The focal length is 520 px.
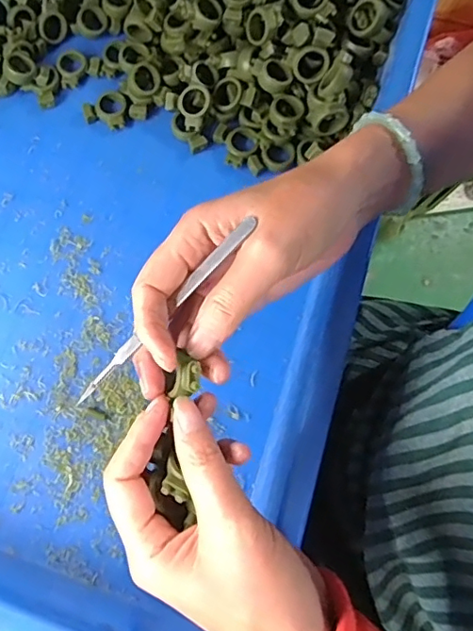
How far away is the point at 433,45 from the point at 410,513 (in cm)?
81.3

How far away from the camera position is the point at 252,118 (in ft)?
1.44

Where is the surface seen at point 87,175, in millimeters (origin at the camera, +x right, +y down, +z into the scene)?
(-129, -117, 419)

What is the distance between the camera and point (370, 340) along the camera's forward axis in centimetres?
52.2

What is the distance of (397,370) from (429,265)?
857mm

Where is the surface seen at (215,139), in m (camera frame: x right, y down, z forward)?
(-0.023, -0.147, 0.438)

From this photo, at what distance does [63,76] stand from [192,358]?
0.31 m

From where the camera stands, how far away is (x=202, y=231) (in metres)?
0.27

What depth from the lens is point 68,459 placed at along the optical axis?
37.0 centimetres

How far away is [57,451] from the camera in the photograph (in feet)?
1.22

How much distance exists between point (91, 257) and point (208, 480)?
222 mm

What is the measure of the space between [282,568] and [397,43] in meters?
0.38

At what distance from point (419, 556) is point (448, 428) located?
0.10 meters

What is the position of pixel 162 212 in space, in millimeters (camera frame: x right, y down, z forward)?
(-66, -85, 424)

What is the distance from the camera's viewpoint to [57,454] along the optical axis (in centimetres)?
37.0

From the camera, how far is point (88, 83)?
1.448 ft

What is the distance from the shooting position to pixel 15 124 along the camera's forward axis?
0.42 m

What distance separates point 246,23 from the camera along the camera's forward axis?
16.68 inches
